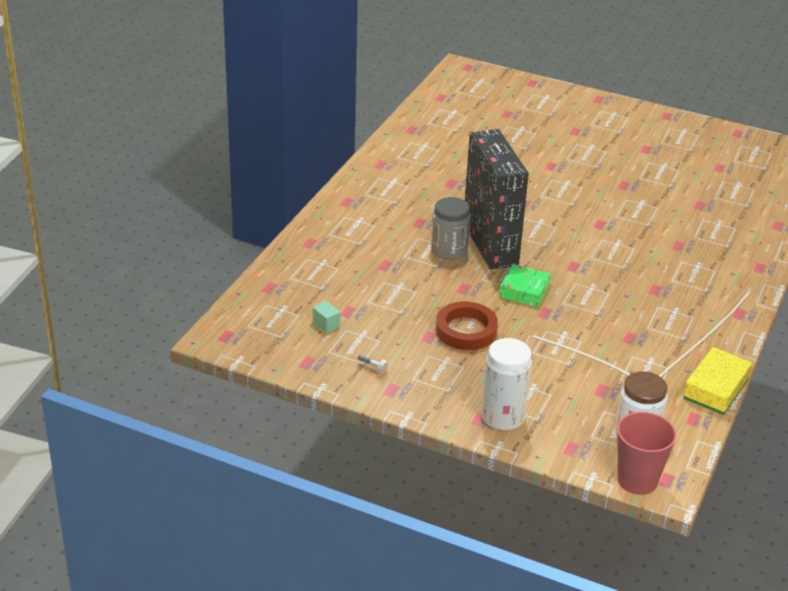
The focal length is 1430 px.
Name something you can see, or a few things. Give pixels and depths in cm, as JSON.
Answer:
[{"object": "cup", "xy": [643, 450], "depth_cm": 216.6}]

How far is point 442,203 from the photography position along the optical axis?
269.2 centimetres

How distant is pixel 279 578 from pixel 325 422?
1.363 meters

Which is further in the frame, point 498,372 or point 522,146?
point 522,146

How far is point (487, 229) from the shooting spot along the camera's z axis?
268.2 centimetres

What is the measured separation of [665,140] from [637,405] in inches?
38.72

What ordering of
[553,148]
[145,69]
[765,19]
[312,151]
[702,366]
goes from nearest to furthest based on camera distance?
[702,366]
[553,148]
[312,151]
[145,69]
[765,19]

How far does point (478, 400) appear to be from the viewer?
2405 mm

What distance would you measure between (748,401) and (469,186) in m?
1.249

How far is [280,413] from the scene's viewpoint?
353.1cm

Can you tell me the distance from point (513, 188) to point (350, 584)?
0.851m

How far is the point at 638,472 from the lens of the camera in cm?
220.2

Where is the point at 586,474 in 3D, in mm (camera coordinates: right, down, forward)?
(306, 284, 2272)

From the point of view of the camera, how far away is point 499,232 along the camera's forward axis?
265.5 cm

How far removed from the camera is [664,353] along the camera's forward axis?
2.521 meters

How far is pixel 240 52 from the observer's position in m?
3.735

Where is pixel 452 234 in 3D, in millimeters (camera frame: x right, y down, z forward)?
(110, -114, 2683)

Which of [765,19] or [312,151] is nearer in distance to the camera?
[312,151]
